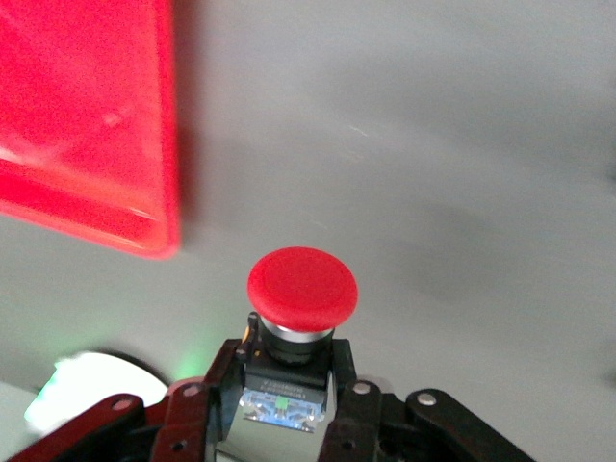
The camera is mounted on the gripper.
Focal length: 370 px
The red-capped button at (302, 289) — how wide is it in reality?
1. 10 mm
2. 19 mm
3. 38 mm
3
